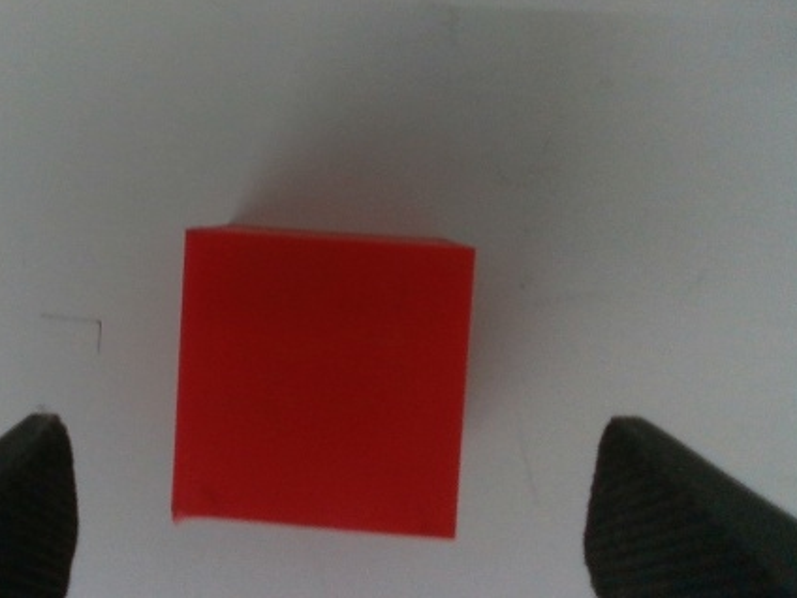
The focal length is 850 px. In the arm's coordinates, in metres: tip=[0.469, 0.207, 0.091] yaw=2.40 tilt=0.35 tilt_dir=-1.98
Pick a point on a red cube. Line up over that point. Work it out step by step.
Red cube: at (326, 314)
Spot straight below the gripper: (339, 440)
Gap right in the image ~ -0.003 m
Gap up in the image ~ 0.022 m
Image right, in the arm's axes = (cos(yaw), sin(yaw)) = (cos(2.40), sin(2.40)) = (-0.737, 0.675)
Image up, in the arm's axes = (-sin(yaw), cos(yaw)) = (-0.675, -0.737)
Move = gap right * image right + gap up * image up = -0.003 * (-0.737, 0.675) + 0.022 * (-0.675, -0.737) = (-0.013, -0.018) m
Goal = tip + move = (0.469, 0.207) + (-0.013, -0.018) = (0.456, 0.189) m
Length of the move = sqrt((-0.013)**2 + (-0.018)**2) = 0.022 m
Lined up already (within 0.02 m)? 0.022 >= 0.02, so no
